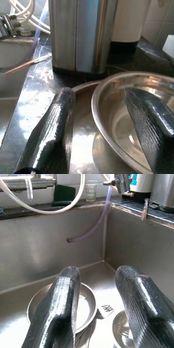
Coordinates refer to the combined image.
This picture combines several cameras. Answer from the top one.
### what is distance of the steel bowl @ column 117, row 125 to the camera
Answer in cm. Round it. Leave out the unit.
17

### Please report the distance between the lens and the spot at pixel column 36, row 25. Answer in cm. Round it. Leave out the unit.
37

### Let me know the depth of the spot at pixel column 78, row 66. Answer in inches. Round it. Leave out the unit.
10

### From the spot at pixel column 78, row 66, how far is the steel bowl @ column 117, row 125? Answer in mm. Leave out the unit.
135

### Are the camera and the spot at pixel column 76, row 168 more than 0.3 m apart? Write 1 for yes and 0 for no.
0

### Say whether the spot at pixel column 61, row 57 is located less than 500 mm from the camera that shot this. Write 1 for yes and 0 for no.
1

